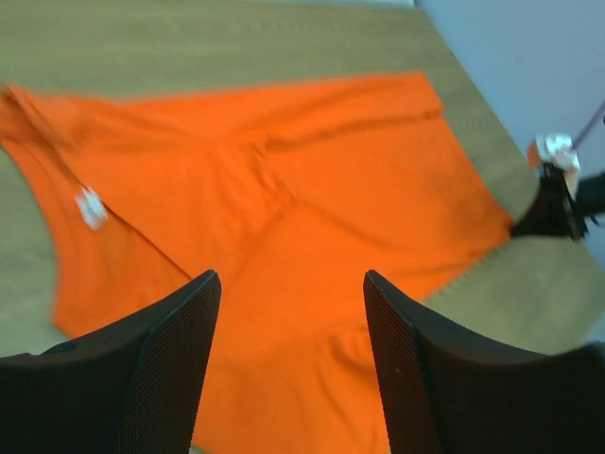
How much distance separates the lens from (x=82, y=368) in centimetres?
6.0

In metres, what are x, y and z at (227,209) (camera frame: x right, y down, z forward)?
(-0.081, -0.024, 0.382)

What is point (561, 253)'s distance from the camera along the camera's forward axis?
2.214 feet

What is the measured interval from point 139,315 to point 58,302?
240 millimetres

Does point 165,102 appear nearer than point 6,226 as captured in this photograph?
No

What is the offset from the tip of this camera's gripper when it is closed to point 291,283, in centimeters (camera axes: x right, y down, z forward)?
(-0.9, 3.7, 23.9)

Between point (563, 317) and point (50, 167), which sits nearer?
point (50, 167)

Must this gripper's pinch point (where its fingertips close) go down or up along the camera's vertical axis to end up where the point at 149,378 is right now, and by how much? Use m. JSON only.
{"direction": "down", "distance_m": 0.018}

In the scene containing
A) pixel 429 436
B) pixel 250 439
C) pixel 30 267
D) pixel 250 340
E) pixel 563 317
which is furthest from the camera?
pixel 563 317

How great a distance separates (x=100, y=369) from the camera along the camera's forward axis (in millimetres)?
65

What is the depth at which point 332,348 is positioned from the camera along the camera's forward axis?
38.2cm

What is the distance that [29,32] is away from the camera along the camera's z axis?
36.2cm

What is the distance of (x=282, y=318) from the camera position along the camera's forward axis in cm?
36.9

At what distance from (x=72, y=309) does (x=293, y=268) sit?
0.204 meters

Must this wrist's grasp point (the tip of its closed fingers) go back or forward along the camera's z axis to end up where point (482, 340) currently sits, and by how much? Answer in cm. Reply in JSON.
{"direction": "back", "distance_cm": 7.1}

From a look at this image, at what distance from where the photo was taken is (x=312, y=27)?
58.7 centimetres

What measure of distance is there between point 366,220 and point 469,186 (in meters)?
0.249

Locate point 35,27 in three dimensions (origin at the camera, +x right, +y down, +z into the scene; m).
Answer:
(-0.271, -0.205, 0.367)

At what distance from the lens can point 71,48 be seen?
37.6 centimetres

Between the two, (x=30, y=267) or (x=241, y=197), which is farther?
(x=241, y=197)

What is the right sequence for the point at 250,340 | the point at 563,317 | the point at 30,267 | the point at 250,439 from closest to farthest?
the point at 30,267, the point at 250,439, the point at 250,340, the point at 563,317

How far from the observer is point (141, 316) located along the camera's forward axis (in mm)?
96

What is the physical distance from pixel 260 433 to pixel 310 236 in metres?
0.204

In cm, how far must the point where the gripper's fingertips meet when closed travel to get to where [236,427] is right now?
22.6

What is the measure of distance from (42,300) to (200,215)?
147 mm

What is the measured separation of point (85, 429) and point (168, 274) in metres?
0.282

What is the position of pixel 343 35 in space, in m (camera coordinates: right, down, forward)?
(0.064, -0.332, 0.620)
